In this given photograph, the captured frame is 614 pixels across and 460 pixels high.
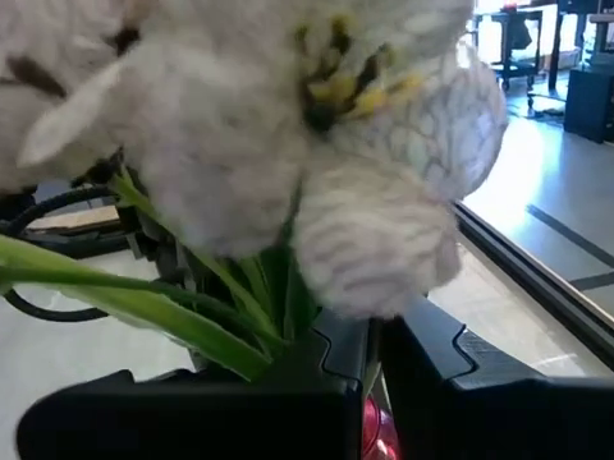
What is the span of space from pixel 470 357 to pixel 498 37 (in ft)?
16.726

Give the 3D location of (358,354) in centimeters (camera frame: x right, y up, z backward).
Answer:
(0.8, -2.0, -6.6)

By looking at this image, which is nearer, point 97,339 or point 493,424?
point 493,424

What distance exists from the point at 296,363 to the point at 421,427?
2.6cm

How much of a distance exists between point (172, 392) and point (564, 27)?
448.6cm

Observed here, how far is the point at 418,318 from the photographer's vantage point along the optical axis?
0.254 feet

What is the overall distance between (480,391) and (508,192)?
2.570 metres

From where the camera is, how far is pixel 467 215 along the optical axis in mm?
462

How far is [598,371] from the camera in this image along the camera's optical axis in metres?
0.267

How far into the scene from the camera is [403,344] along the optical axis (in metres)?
0.078

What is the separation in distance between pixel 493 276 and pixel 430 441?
34.8cm

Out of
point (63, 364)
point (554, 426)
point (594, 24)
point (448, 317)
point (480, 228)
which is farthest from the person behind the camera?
point (594, 24)

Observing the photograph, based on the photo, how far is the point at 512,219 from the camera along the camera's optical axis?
6.762ft

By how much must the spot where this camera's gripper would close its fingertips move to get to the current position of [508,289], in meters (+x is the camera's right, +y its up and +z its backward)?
(0.160, -0.036, -0.249)

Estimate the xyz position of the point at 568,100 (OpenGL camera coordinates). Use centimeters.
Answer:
(200.5, 99.6, -300.3)

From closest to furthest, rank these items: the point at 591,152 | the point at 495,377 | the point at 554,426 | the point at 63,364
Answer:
the point at 554,426 → the point at 495,377 → the point at 63,364 → the point at 591,152

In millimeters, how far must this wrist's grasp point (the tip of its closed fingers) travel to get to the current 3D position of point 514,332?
257

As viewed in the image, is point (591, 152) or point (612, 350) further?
point (591, 152)

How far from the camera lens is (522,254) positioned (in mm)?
375

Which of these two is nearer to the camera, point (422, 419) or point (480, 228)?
point (422, 419)

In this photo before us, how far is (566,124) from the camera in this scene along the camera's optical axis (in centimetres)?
307.2

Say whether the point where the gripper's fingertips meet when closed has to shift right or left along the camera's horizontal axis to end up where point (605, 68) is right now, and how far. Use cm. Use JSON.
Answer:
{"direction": "right", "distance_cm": 207.9}

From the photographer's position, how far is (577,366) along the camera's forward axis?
0.900 ft

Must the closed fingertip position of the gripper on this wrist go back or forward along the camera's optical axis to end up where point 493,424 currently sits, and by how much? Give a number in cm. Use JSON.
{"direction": "back", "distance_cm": 6.3}

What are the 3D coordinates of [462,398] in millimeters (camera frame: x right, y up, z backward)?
(21, -22, -53)

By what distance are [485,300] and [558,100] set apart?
3.979m

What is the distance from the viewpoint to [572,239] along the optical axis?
1.814m
